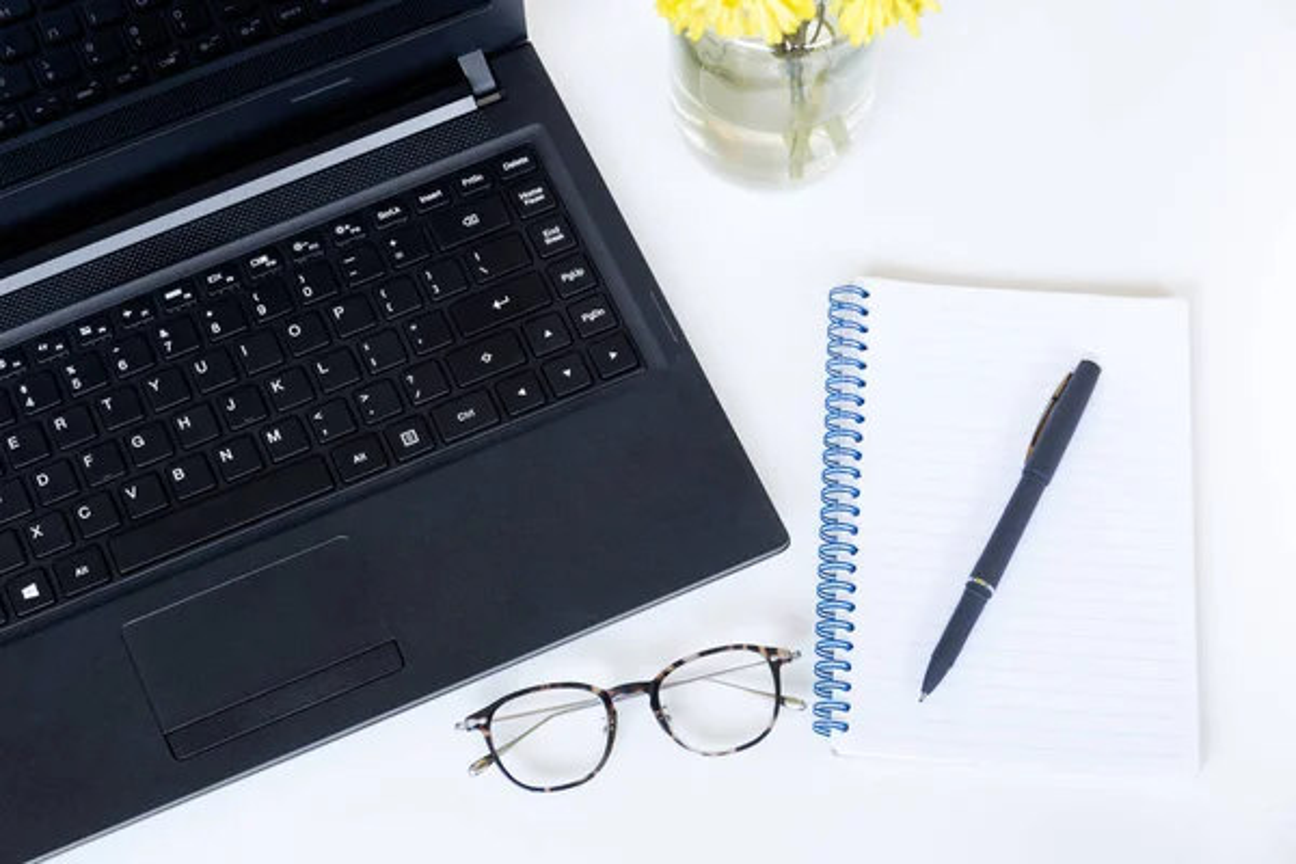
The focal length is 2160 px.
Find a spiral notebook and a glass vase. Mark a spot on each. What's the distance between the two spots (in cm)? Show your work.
Spiral notebook: pixel (945, 502), depth ≈ 85.7 cm
Glass vase: pixel (772, 102), depth ≈ 87.2 cm
Offset in the image plane ≈ 17.4 cm
Depth offset = 87.2 − 85.7 = 1.5 cm
Distance = √(offset in the image plane² + depth offset²) = √(17.4² + 1.5²) = 17.5 cm
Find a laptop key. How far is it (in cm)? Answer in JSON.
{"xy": [221, 515], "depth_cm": 85.0}
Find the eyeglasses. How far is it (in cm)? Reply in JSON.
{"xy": [677, 703], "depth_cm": 85.5}
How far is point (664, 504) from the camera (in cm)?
84.9
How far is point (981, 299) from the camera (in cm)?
87.9
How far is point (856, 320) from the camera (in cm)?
88.0
